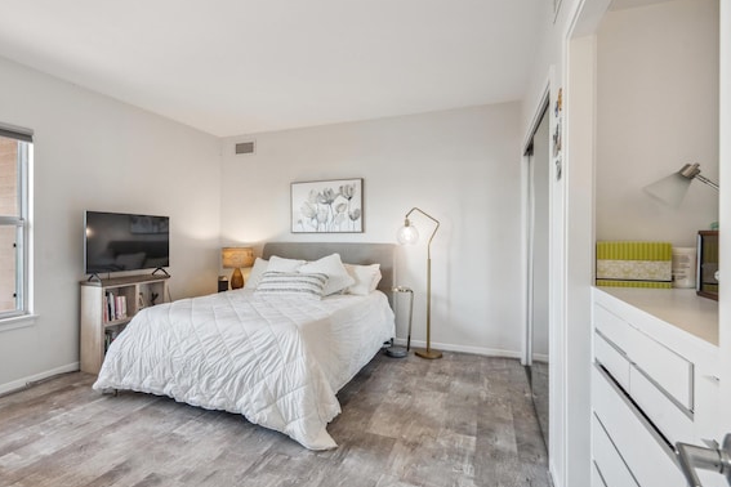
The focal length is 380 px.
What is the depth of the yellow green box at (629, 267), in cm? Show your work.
Opposite edges: (595, 263), (672, 265)
Real size ≈ 29.1 cm
Size in the image = √((672 − 595)² + (265 − 263)²) = 77 px
Distance from the camera = focal length × real size / size in the image = 380 × 29.1 / 77 = 143.6 cm
